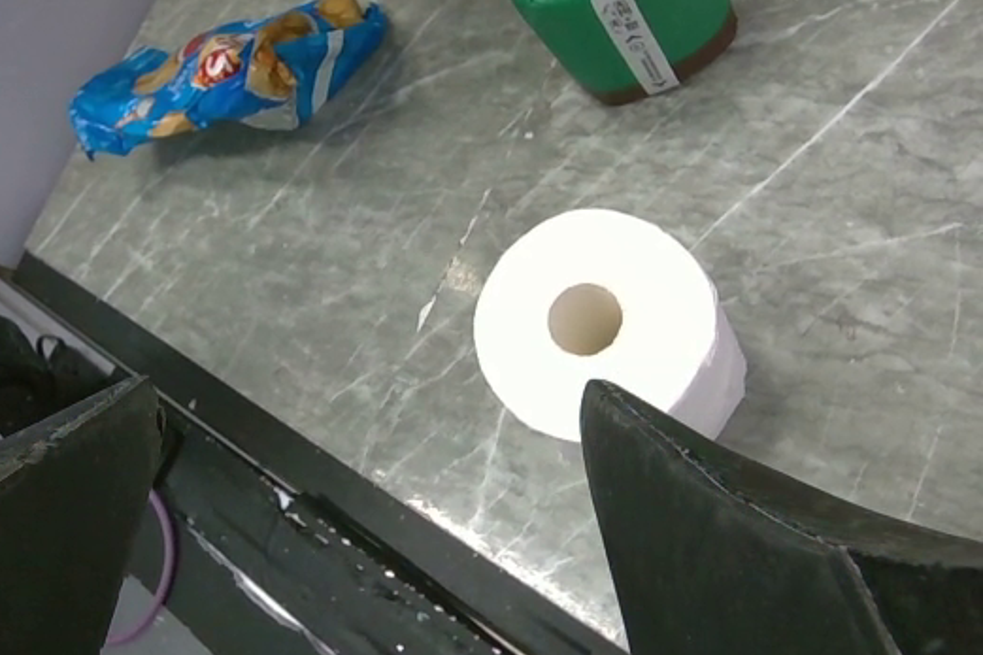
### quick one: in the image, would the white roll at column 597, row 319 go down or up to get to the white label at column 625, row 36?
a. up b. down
a. up

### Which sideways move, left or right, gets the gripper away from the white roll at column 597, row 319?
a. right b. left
b. left

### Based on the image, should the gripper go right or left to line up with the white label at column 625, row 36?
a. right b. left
a. right

